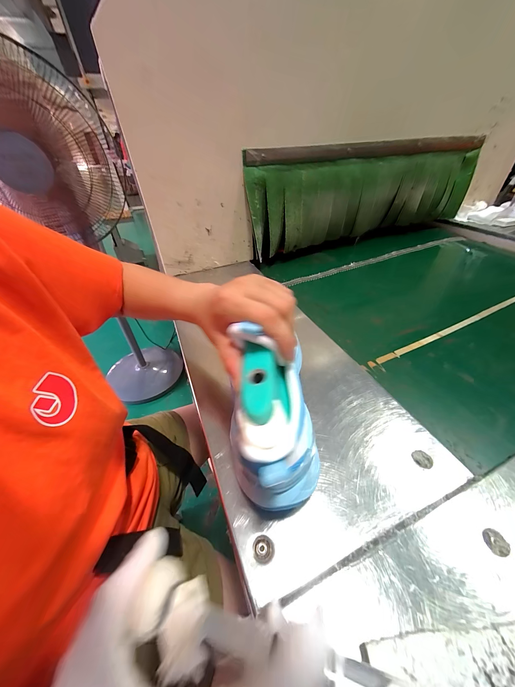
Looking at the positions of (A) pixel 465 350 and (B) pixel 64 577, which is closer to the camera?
(B) pixel 64 577

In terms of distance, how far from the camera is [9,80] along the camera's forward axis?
61.4 cm

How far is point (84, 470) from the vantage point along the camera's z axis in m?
0.22

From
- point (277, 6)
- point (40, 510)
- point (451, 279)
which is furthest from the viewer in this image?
point (451, 279)

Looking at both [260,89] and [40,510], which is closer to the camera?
[40,510]

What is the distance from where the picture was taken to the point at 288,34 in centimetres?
23.6

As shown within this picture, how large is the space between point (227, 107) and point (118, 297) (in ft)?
1.49

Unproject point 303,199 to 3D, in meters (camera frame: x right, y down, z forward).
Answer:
(0.114, -0.361, 0.603)

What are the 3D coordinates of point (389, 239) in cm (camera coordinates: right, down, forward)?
(44.9, -35.2, 81.7)

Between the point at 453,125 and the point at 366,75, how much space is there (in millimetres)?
669

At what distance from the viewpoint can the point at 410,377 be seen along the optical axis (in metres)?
0.38

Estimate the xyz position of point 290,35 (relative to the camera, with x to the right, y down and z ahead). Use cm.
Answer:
(3.3, -30.3, 23.7)

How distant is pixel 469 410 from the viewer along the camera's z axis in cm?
32.7

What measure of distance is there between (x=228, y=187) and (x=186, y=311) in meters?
0.41

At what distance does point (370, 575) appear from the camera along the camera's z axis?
18.6 cm

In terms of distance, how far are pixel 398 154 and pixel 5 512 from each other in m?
0.98

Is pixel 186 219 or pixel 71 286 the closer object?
pixel 71 286

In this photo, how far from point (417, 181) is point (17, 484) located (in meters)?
1.06

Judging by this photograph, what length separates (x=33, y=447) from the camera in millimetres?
183

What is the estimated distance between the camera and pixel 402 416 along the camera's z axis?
0.940 ft

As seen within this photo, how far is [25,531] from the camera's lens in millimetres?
171

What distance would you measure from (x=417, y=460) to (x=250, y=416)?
0.663 ft

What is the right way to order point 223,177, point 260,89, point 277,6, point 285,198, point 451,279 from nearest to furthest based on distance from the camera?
point 277,6 → point 260,89 → point 223,177 → point 285,198 → point 451,279
